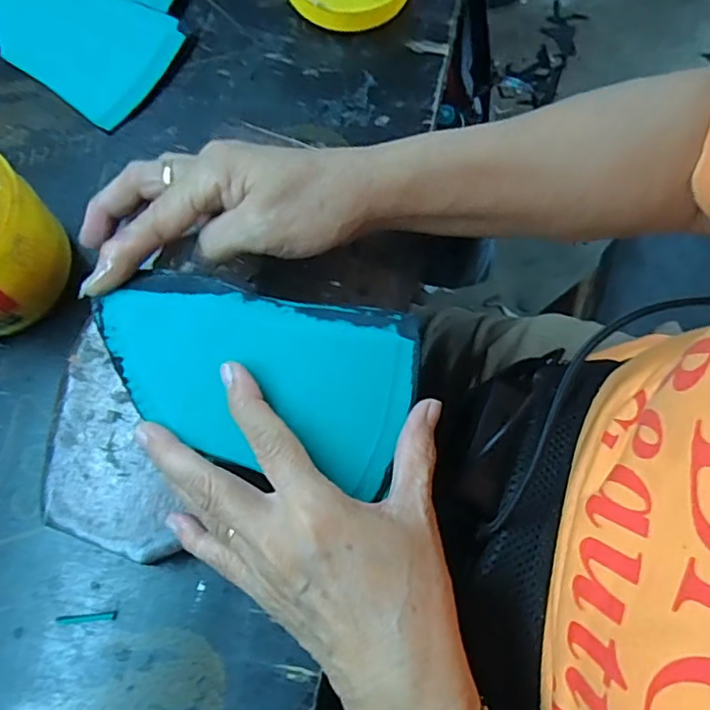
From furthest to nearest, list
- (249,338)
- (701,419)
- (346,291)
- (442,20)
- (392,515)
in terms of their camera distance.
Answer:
(442,20)
(346,291)
(249,338)
(392,515)
(701,419)

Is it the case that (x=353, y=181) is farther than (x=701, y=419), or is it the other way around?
(x=353, y=181)

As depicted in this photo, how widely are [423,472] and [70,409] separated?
0.675 ft

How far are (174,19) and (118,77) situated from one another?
5.8 cm

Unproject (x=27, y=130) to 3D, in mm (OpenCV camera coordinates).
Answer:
(-225, -152, 431)

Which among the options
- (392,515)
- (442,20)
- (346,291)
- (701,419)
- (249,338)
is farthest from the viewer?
(442,20)

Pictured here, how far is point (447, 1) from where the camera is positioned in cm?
45.5

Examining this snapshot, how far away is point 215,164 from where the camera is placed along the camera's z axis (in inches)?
11.51

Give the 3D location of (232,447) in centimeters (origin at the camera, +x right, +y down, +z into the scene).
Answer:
(-5.7, 4.4, 27.3)

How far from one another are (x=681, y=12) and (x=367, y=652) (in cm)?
161.3

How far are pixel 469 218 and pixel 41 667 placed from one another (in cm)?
33.5

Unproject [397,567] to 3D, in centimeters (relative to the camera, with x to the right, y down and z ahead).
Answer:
(1.7, 8.6, 23.0)

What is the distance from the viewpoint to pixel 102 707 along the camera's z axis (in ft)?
0.97

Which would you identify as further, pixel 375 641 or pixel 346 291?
pixel 346 291

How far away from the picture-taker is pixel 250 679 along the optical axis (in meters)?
0.30

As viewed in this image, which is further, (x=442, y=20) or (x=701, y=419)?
(x=442, y=20)

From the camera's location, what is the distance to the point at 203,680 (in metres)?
0.30

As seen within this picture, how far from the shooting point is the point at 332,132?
42.3 centimetres

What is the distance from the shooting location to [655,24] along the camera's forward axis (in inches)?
53.59

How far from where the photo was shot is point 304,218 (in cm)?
28.9

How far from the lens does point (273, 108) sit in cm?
43.0

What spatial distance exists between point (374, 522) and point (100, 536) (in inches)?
6.40

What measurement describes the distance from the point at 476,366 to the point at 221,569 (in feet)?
1.00
